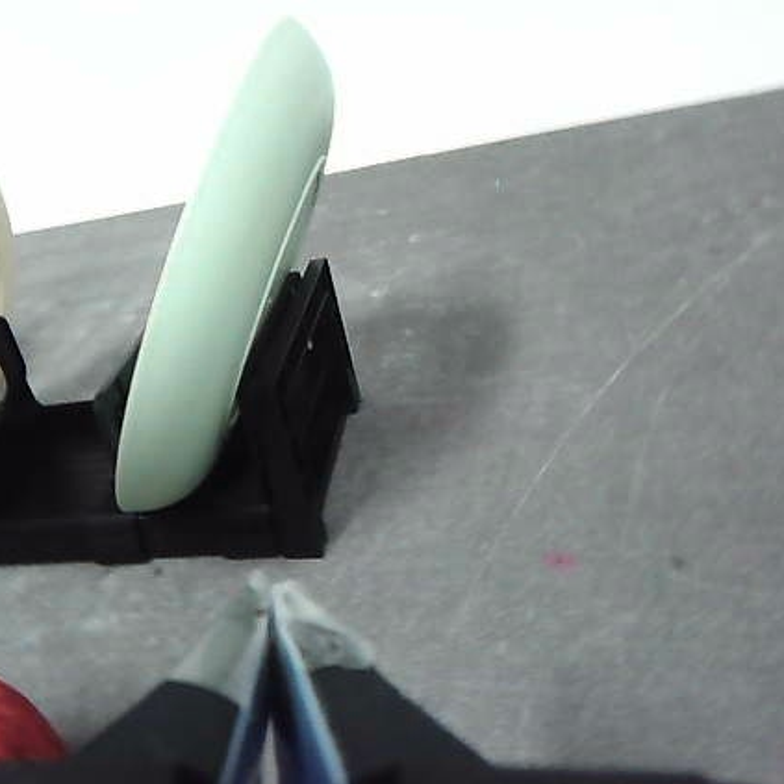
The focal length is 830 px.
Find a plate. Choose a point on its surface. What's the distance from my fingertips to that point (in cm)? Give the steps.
Where the fingertips would meet: at (271, 603), depth ≈ 13.4 cm
Plate: at (234, 245), depth ≈ 24.8 cm
Forward = object depth − fingertip depth = 24.8 − 13.4 = 11.4 cm
Right of the fingertips ≈ -1.1 cm
Down from the fingertips ≈ -8.4 cm
Distance = √(forward² + right² + down²) = √(11.4² + (-1.1)² + (-8.4)²) = 14.2 cm
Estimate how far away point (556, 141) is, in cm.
66.6
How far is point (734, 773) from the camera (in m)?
0.218
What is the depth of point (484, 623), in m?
0.282
